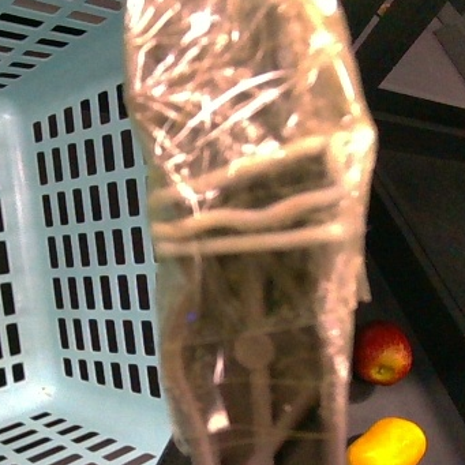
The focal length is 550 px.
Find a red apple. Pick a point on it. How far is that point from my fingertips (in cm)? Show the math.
Where the fingertips would meet: pixel (229, 396), depth ≈ 10.2 cm
Red apple: pixel (382, 352), depth ≈ 72.1 cm
Ahead = object depth - fingertip depth = 72.1 - 10.2 = 61.9 cm
Right of the fingertips ≈ 26.6 cm
Down from the fingertips ≈ 5.4 cm
Straight-line distance = sqrt(ahead^2 + right^2 + down^2) = sqrt(61.9^2 + 26.6^2 + 5.4^2) = 67.6 cm
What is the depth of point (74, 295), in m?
0.344
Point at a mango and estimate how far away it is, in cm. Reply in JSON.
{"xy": [386, 449], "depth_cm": 63.1}
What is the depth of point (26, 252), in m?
0.355
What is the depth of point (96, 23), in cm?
26.5
